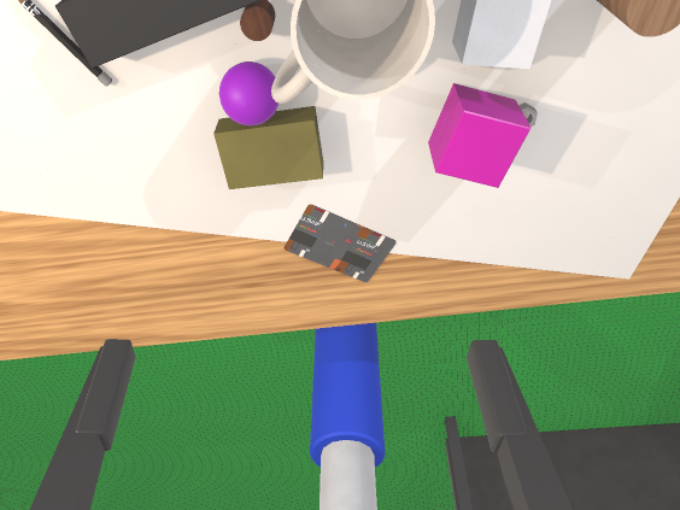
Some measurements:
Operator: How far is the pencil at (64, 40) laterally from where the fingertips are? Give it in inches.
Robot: My estimate is 6.5 in to the left.
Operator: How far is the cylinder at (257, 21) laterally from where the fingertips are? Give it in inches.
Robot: My estimate is 1.1 in to the left.
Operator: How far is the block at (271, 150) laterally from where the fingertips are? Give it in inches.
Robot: My estimate is 0.8 in to the left.
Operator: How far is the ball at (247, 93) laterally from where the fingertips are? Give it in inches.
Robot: My estimate is 1.4 in to the left.
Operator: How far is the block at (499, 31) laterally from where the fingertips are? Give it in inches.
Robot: My estimate is 4.7 in to the right.
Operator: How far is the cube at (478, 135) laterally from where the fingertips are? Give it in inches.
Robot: My estimate is 4.7 in to the right.
